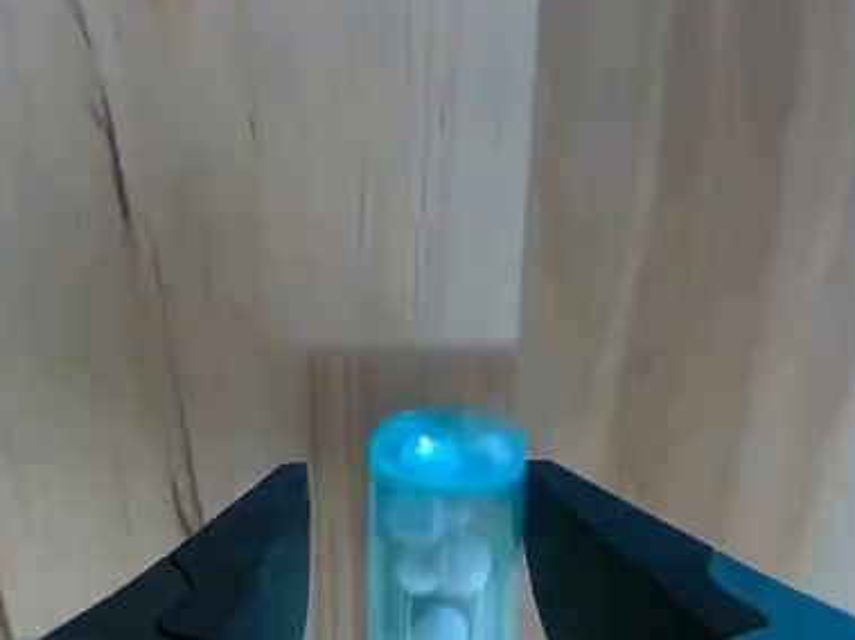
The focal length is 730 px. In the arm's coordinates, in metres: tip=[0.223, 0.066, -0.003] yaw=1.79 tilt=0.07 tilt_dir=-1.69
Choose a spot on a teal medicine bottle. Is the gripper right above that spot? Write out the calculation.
Teal medicine bottle: at (445, 582)
Spot straight below the gripper: (427, 490)
Offset right in the image ≈ 0.004 m
Offset up in the image ≈ -0.016 m
Image right, in the arm's axes = (cos(yaw), sin(yaw)) = (cos(1.79), sin(1.79)) = (-0.217, 0.976)
Image up, in the arm's axes = (-sin(yaw), cos(yaw)) = (-0.976, -0.217)
Move = offset right × image right + offset up × image up = 0.004 × (-0.217, 0.976) + (-0.016) × (-0.976, -0.217) = (0.015, 0.007) m
Goal = tip + move = (0.223, 0.066) + (0.015, 0.007) = (0.238, 0.073) m
Length of the move = √(0.015² + 0.007²) = 0.017 m
Lined up (within 0.02 m)? 0.017 < 0.02, so yes
